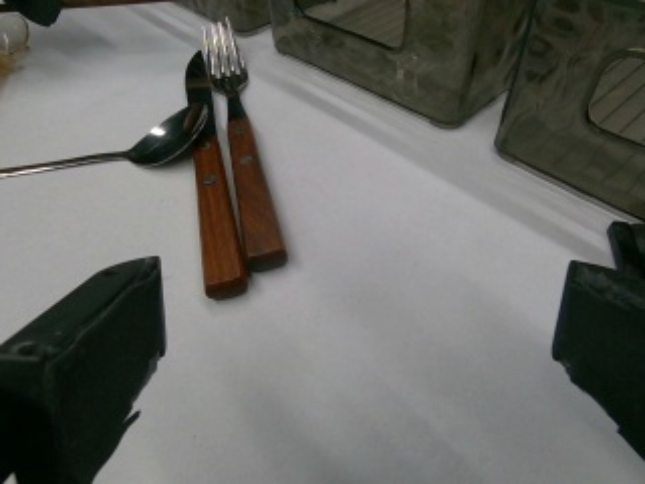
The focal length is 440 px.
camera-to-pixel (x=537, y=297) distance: 15.8 cm
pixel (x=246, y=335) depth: 15.6 cm
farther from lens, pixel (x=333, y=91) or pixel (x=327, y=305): pixel (x=333, y=91)
